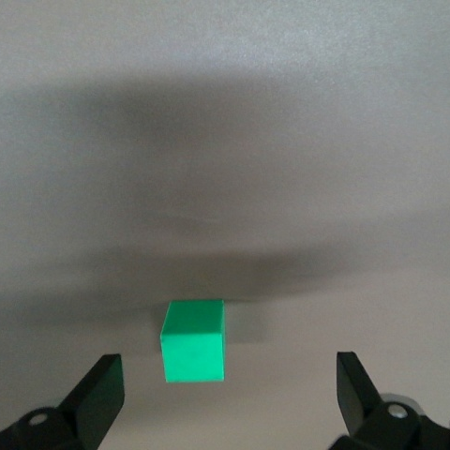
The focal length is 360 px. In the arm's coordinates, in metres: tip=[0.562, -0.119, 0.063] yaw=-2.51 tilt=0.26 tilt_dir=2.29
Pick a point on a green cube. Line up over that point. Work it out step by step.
Green cube: at (192, 335)
Spot straight below the gripper: (233, 280)
Gap right in the image ≈ -0.023 m
Gap up in the image ≈ -0.016 m
Image right, in the arm's axes = (cos(yaw), sin(yaw)) = (cos(-2.51), sin(-2.51)) = (-0.807, -0.590)
Image up, in the arm's axes = (-sin(yaw), cos(yaw)) = (0.590, -0.807)
Move = gap right × image right + gap up × image up = -0.023 × (-0.807, -0.590) + (-0.016) × (0.590, -0.807) = (0.009, 0.026) m
Target = tip + move = (0.562, -0.119) + (0.009, 0.026) = (0.571, -0.093) m
Length of the move = √(0.009² + 0.026²) = 0.028 m
Lined up to begin with (within 0.02 m)? 0.028 ≥ 0.02, so no
